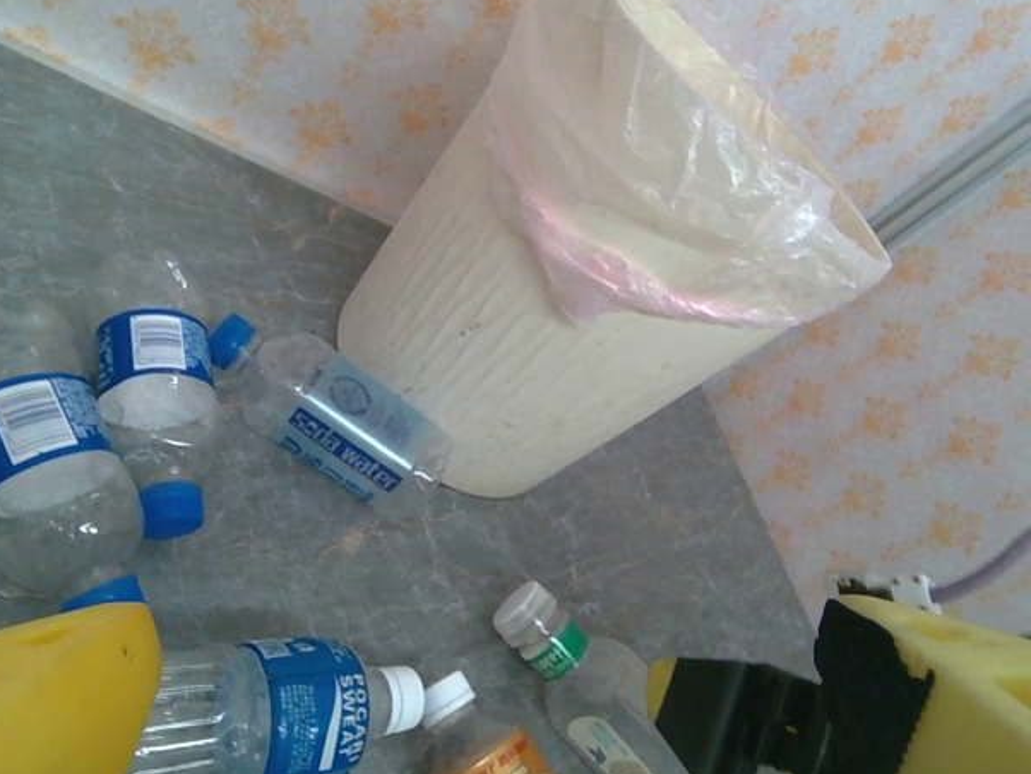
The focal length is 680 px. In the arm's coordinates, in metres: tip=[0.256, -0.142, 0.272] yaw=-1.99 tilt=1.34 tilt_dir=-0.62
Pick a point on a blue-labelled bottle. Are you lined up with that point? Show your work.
Blue-labelled bottle: pixel (278, 711)
Where the gripper would land if lowered vertically: below the picture
Gap right in the picture ≈ 0.053 m
Gap up in the picture ≈ 0.060 m
Picture right, in the arm's axes = (cos(yaw), sin(yaw)) = (cos(-1.99), sin(-1.99)) = (-0.407, -0.913)
Picture up, in the arm's axes = (-sin(yaw), cos(yaw)) = (0.913, -0.407)
Move = gap right × picture right + gap up × picture up = 0.053 × (-0.407, -0.913) + 0.060 × (0.913, -0.407) = (0.033, -0.073) m
Target = tip + move = (0.256, -0.142) + (0.033, -0.073) = (0.289, -0.215) m
Length of the move = √(0.033² + (-0.073)²) = 0.080 m
Lined up (within 0.02 m)? 0.080 ≥ 0.02, so no
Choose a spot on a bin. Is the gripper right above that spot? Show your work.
Bin: pixel (620, 262)
Where the gripper would land if lowered vertically: below the picture
Gap right in the picture ≈ 0.116 m
Gap up in the picture ≈ 0.243 m
Picture right, in the arm's axes = (cos(yaw), sin(yaw)) = (cos(-1.99), sin(-1.99)) = (-0.407, -0.913)
Picture up, in the arm's axes = (-sin(yaw), cos(yaw)) = (0.913, -0.407)
Move = gap right × picture right + gap up × picture up = 0.116 × (-0.407, -0.913) + 0.243 × (0.913, -0.407) = (0.175, -0.205) m
Target = tip + move = (0.256, -0.142) + (0.175, -0.205) = (0.431, -0.347) m
Length of the move = √(0.175² + (-0.205)²) = 0.270 m
Lined up (within 0.02 m)? 0.270 ≥ 0.02, so no
